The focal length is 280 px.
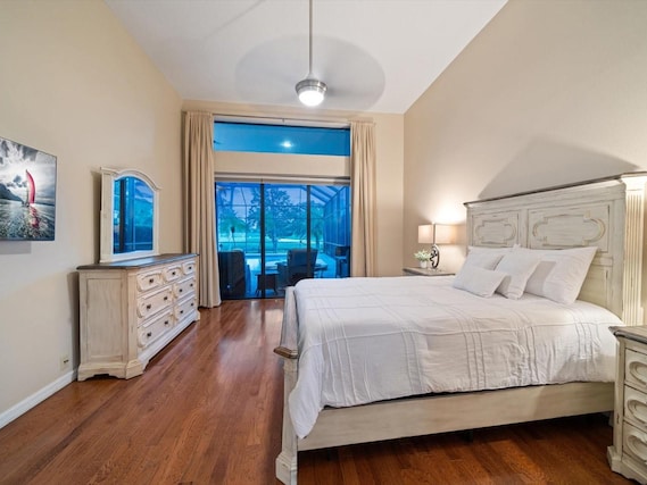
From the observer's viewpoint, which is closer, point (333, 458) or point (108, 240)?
point (333, 458)

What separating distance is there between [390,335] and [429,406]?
0.44 metres

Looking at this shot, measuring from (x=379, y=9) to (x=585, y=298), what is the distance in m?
3.06

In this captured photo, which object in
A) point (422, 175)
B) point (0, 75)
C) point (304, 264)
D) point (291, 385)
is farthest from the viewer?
point (304, 264)

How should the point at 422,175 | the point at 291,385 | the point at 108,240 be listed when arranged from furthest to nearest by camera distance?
the point at 422,175, the point at 108,240, the point at 291,385

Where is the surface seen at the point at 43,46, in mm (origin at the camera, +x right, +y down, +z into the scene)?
(-1974, -1389, 1975)

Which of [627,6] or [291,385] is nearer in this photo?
[291,385]

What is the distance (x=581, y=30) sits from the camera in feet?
6.48

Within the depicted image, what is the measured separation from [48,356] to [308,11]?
12.1 feet

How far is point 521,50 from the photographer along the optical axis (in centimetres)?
247

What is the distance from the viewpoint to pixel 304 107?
455 centimetres

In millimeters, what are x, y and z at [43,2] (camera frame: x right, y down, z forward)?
(-1974, -1694, 1975)

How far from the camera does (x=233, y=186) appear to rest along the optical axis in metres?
4.88

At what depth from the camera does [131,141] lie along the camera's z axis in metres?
3.03

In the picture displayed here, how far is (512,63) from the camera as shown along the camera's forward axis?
2.58 meters

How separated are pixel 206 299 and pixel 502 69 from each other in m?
4.80

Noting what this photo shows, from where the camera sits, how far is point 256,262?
197 inches

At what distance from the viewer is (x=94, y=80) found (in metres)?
2.49

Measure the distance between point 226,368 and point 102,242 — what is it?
5.21 ft

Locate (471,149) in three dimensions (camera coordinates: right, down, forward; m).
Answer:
(1.70, -1.07, 3.15)

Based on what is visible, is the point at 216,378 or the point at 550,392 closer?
the point at 550,392

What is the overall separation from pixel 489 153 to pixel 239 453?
3.33m

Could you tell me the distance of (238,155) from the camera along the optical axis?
4662 millimetres
